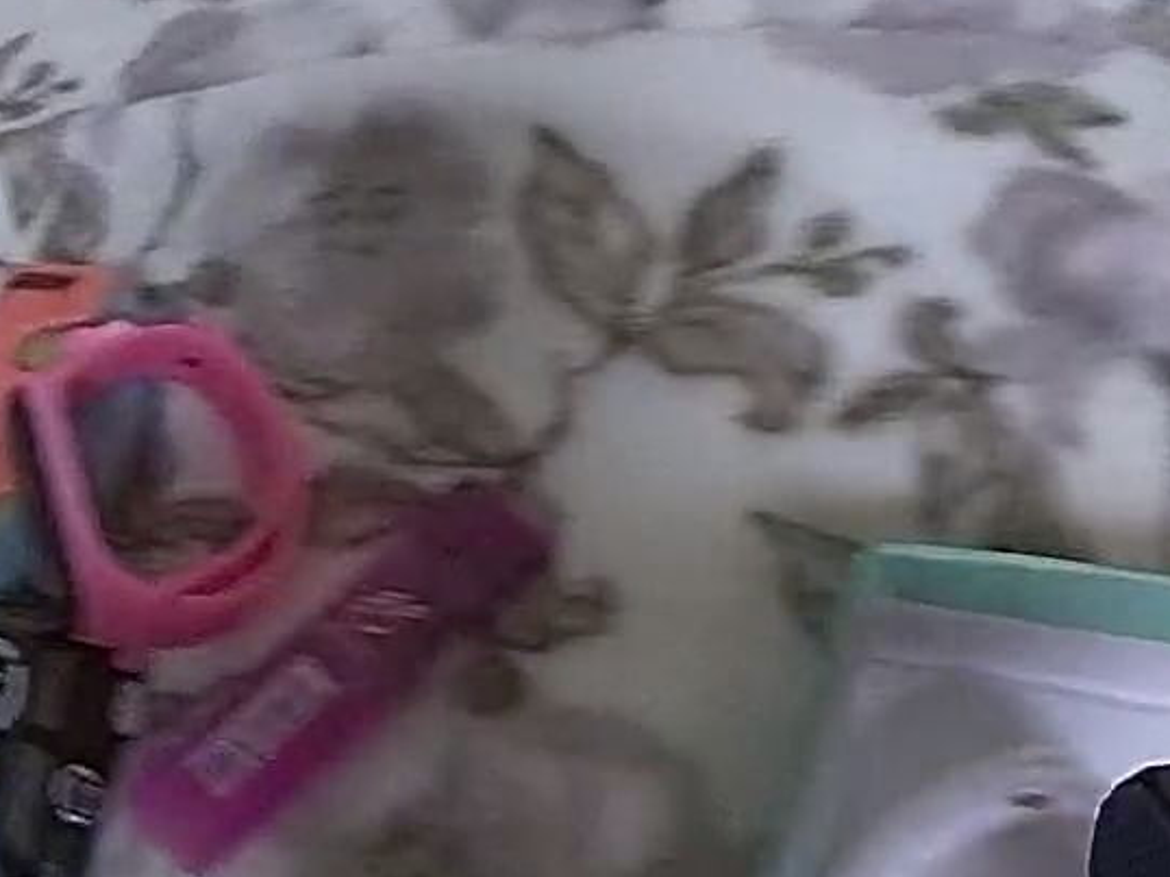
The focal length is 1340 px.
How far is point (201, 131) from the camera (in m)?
0.289
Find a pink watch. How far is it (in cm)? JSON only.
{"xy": [133, 612], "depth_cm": 20.2}
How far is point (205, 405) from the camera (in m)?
0.256
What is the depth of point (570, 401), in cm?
24.0
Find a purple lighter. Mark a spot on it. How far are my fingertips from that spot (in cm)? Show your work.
Where the fingertips would meet: at (536, 742), depth ≈ 12.9 cm
Purple lighter: at (459, 553), depth ≈ 21.6 cm
Forward = object depth - fingertip depth = 21.6 - 12.9 = 8.7 cm
Right of the fingertips ≈ -1.2 cm
Down from the fingertips ≈ -0.7 cm
Straight-line distance = sqrt(forward^2 + right^2 + down^2) = sqrt(8.7^2 + (-1.2)^2 + (-0.7)^2) = 8.8 cm
